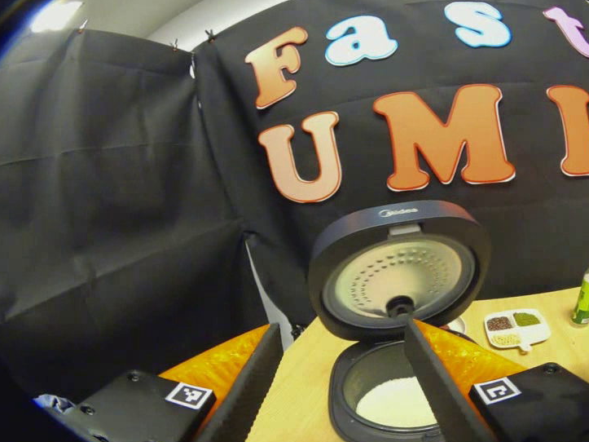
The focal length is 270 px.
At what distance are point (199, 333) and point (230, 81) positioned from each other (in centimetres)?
108.2

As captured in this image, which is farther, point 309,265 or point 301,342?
point 301,342

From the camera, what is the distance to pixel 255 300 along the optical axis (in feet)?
3.578

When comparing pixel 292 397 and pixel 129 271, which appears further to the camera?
pixel 129 271

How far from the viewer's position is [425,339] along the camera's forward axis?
107 mm

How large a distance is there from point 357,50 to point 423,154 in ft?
1.385

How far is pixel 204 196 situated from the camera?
0.945 metres

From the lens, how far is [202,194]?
3.069 ft

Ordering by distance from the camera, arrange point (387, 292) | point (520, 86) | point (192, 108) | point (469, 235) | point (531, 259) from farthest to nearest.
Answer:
1. point (192, 108)
2. point (531, 259)
3. point (520, 86)
4. point (387, 292)
5. point (469, 235)

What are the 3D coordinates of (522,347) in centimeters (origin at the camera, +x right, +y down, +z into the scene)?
(45.4, 30.8, 31.9)

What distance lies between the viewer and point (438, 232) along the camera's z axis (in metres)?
0.224

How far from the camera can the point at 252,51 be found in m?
0.810

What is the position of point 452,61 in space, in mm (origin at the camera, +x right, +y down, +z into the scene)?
(396, -484, 470)

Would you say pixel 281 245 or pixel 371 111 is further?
pixel 281 245

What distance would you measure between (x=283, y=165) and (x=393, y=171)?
376 mm

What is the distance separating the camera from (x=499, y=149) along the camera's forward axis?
1.568ft

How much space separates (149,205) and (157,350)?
491 mm

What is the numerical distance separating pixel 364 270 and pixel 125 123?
0.845 m

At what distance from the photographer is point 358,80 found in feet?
2.086

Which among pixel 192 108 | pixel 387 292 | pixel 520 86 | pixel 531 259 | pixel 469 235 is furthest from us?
pixel 192 108

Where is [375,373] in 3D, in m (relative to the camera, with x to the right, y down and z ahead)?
(0.116, 0.270, 0.326)

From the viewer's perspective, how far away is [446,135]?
539 mm

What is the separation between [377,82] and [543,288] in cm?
84.1
